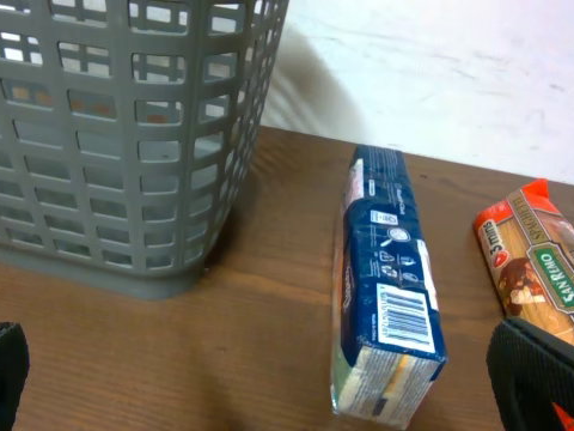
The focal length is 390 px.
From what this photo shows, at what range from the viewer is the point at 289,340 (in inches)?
11.57

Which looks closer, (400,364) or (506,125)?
(400,364)

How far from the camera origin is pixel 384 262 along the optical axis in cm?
27.3

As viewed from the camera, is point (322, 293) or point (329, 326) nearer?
point (329, 326)

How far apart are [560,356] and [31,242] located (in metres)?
0.30

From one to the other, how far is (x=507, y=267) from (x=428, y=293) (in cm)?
15.8

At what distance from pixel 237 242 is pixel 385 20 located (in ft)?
1.22

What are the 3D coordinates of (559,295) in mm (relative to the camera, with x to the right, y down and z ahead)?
(213, 63, 320)

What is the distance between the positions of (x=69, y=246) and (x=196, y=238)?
0.09m

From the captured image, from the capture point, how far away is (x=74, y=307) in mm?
283

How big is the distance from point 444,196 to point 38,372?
1.565 feet

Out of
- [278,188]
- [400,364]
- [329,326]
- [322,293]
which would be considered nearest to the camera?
[400,364]

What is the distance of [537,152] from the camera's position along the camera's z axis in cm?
59.9

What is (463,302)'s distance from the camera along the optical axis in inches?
14.19

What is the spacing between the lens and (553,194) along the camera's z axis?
57.4cm

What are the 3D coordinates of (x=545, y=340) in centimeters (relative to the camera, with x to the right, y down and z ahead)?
(5.2, 2.5, 8.2)

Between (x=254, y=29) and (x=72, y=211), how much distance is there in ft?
0.51

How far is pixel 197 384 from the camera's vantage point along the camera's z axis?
252 mm

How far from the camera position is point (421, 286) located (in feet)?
0.85

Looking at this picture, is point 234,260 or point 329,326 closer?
point 329,326

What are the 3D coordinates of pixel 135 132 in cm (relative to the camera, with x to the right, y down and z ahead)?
(-7.8, -4.3, 19.4)

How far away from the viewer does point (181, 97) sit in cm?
18.7

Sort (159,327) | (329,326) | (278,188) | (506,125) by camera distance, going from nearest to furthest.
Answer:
(159,327), (329,326), (278,188), (506,125)
